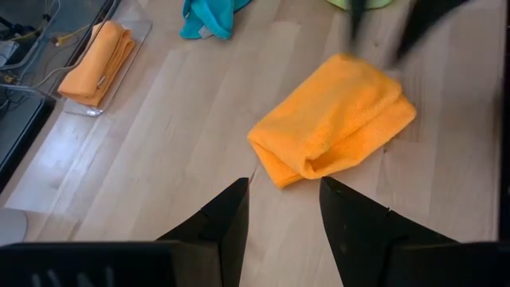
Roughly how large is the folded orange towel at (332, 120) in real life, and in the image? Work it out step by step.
Real size ≈ 16.7 cm
Edge pixels: (269, 175), (387, 75)
Size in pixels = √((387 − 269)² + (175 − 75)²) = 155 px
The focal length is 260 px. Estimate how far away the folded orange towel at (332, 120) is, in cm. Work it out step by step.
Depth = focal length × real size ÷ size in pixels = 260 × 16.7 ÷ 155 = 28.0 cm
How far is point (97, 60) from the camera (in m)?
0.468
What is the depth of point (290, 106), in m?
0.307
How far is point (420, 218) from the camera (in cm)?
23.9
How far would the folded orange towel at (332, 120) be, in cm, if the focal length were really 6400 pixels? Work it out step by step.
Depth = focal length × real size ÷ size in pixels = 6400 × 16.7 ÷ 155 = 689.5 cm
